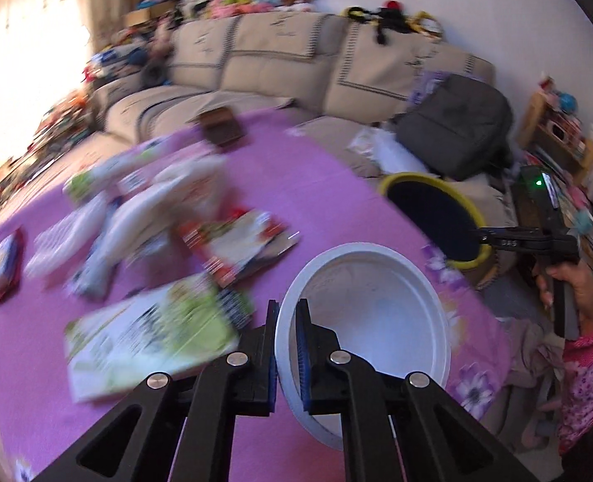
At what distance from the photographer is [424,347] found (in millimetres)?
113

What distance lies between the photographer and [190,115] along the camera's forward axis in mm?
1020

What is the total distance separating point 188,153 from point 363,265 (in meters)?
0.259

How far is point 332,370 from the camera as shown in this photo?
0.072 m

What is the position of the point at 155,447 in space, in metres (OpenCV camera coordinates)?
(-0.034, 0.051, 0.040)

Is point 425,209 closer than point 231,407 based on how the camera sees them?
No

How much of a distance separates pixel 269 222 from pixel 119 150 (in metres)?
1.729

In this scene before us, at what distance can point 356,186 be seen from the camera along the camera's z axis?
0.340m

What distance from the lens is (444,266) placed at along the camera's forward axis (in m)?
0.264

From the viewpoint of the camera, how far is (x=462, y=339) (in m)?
0.205

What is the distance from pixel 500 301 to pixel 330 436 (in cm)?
86.7

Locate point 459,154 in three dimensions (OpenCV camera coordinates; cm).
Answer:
(48.5, -25.7, 61.3)

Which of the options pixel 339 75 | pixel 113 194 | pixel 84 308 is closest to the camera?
pixel 84 308

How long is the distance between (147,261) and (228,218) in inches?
3.52

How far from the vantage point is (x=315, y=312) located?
0.134m

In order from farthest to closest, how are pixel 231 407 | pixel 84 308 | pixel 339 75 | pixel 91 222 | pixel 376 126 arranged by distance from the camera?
1. pixel 339 75
2. pixel 376 126
3. pixel 91 222
4. pixel 84 308
5. pixel 231 407

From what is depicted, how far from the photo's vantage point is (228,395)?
2.33 inches

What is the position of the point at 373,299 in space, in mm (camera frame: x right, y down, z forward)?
(42, 31, 132)

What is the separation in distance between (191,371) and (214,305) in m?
0.057

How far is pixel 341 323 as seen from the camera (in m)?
0.139

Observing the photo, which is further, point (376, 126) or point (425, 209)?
point (376, 126)

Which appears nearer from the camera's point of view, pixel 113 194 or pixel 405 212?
pixel 113 194

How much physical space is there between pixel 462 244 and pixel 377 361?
0.427m
